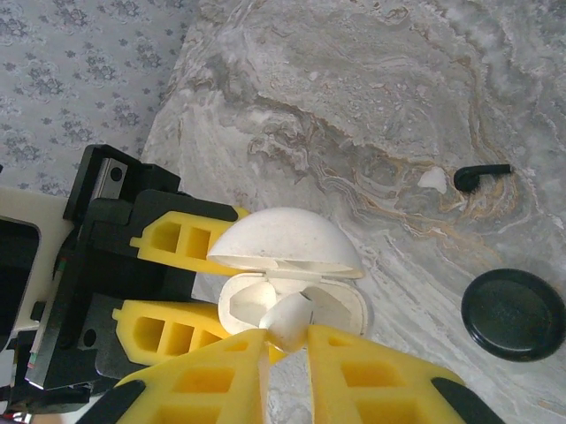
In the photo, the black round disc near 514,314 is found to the right of the gripper.
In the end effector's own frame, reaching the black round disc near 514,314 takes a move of 12.2 cm right, 5.5 cm down and 7.2 cm forward.
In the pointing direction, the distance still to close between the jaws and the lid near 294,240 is 1.2 cm.
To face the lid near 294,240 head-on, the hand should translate 0.2 cm right and 2.5 cm up.
